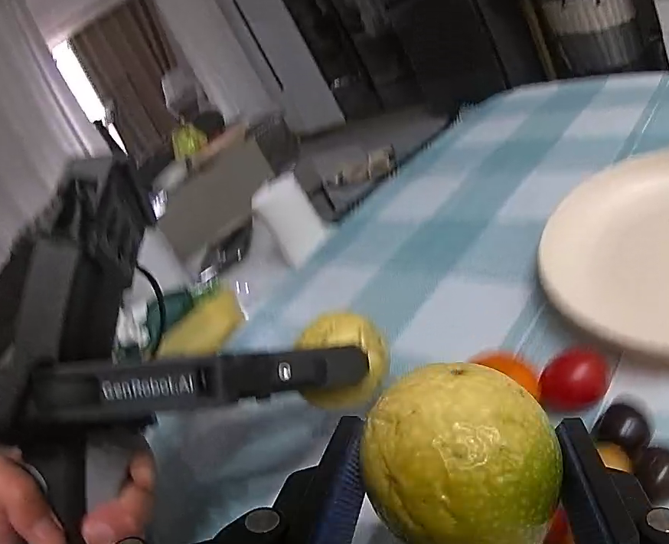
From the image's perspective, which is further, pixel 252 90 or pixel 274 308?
pixel 252 90

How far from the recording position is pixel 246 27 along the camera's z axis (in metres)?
2.85

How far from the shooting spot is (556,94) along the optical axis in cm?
51.0

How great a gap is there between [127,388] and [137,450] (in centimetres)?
5.1

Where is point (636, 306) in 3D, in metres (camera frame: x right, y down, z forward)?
(0.142, 0.015, 0.190)

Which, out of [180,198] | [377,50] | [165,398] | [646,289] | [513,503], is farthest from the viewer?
[377,50]

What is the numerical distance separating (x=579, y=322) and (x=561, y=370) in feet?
0.11

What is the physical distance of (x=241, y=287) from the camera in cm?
73.3

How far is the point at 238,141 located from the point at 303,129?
215.8cm

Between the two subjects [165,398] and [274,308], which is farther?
[274,308]

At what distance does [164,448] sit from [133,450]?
0.18 metres

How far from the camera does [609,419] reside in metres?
0.14

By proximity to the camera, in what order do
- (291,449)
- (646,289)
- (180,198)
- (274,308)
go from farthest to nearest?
(180,198) → (274,308) → (291,449) → (646,289)

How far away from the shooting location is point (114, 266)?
0.20 metres

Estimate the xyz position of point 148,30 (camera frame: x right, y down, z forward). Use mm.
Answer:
(-1600, -1900, 3206)

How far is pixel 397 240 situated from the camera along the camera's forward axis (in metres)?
0.41

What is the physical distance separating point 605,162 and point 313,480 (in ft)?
1.16

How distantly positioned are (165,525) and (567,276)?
0.29 meters

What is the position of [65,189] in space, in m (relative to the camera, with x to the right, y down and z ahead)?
(-0.123, -0.038, 0.183)

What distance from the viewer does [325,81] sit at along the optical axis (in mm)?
2743

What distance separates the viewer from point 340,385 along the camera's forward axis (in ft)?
0.60

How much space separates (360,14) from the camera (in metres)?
2.21
